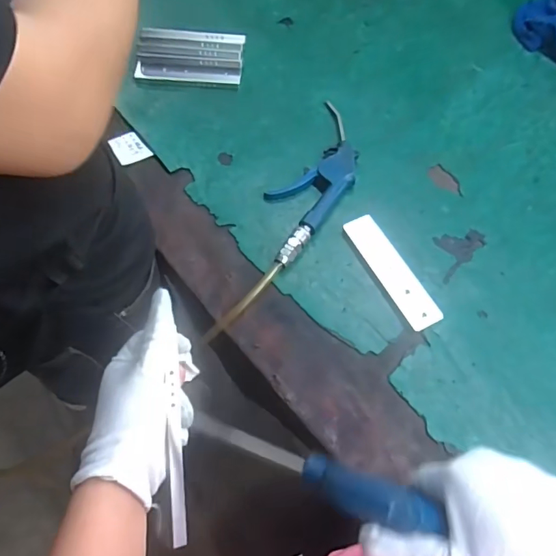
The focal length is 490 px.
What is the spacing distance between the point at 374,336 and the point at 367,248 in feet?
0.354

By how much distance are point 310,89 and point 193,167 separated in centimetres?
21.7

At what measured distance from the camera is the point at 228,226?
605 millimetres

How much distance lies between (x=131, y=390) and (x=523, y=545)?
238 millimetres

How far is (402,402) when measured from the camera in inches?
19.98

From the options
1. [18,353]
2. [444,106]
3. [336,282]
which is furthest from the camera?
[444,106]

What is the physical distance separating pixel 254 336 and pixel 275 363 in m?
0.037

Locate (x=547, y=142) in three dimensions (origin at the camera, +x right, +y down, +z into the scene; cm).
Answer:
(36.5, -18.3, 66.0)

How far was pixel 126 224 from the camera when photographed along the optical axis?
19.85 inches

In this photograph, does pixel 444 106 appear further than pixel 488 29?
No

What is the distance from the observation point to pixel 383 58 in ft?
2.445

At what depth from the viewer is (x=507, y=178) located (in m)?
0.640

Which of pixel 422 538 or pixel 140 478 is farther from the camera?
pixel 140 478

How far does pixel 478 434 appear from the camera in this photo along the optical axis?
0.494m

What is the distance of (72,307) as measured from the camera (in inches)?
19.09

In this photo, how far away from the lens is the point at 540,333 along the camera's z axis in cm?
54.9

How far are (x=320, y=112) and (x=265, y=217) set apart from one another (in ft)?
0.632

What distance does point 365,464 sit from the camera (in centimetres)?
47.7

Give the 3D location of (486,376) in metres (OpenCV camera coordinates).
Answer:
(0.224, 0.106, 0.523)

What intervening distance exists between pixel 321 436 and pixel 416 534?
249mm

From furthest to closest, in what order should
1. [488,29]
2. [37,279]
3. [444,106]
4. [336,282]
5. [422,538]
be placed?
[488,29] > [444,106] > [336,282] > [37,279] > [422,538]

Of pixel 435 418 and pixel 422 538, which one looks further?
pixel 435 418

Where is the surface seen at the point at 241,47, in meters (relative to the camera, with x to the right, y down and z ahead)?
(-0.053, -0.336, 0.710)
